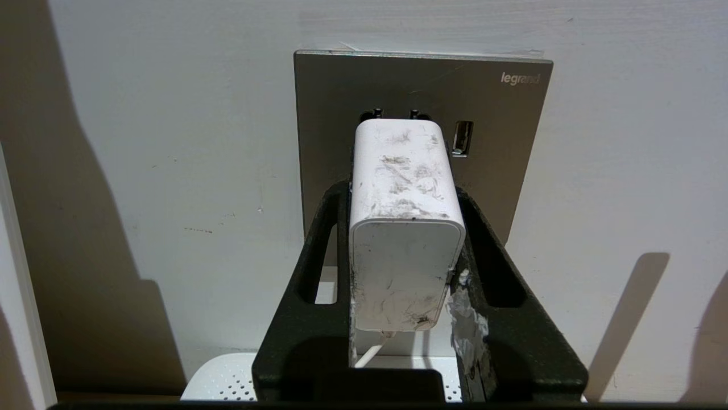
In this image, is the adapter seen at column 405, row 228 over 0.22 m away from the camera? No
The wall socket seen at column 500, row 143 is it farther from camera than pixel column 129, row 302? No
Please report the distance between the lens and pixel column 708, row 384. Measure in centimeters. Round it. It's 21 cm away.
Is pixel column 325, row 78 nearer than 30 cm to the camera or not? Yes
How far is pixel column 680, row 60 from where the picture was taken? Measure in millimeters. It's 131 mm away.
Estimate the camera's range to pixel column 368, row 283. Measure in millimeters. I'd say 106 mm.
